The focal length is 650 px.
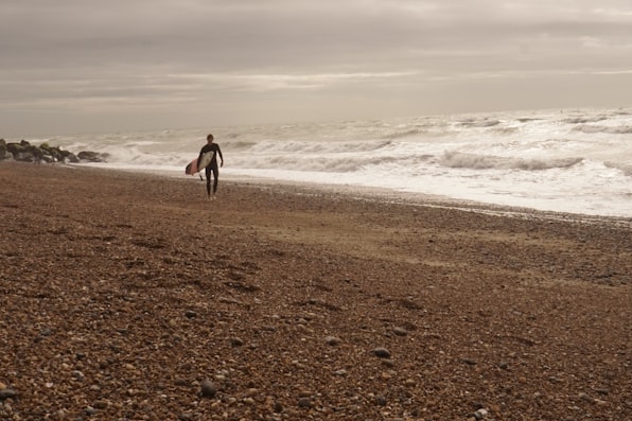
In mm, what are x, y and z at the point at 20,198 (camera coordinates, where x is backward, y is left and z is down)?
(-12614, 5700, -241)

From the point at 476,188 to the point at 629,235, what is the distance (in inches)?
388

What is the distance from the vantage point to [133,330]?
18.7 feet

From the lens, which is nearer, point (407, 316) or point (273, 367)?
point (273, 367)

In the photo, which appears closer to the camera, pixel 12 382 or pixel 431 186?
pixel 12 382

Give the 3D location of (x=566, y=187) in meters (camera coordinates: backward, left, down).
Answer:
(-22.07, -8.62, -0.81)

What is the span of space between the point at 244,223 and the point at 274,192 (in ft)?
24.4

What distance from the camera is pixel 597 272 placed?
10255 millimetres

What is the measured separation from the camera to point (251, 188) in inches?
865

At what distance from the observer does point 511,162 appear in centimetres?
2875

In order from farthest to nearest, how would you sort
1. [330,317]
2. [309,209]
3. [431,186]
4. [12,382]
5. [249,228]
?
1. [431,186]
2. [309,209]
3. [249,228]
4. [330,317]
5. [12,382]

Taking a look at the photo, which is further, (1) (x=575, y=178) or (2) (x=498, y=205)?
(1) (x=575, y=178)

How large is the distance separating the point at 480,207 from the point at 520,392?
12700mm

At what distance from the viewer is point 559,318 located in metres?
7.54

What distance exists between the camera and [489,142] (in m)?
41.4

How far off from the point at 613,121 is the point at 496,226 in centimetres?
4349

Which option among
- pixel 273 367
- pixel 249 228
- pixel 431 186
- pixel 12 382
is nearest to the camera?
pixel 12 382

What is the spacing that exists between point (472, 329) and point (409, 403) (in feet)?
6.91

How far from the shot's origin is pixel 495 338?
21.8 ft

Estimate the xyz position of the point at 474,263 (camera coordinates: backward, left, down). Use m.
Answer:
(-10.45, -2.55, 0.84)

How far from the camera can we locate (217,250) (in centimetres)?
925

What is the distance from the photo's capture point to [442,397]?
203 inches

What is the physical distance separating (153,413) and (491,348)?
338 cm
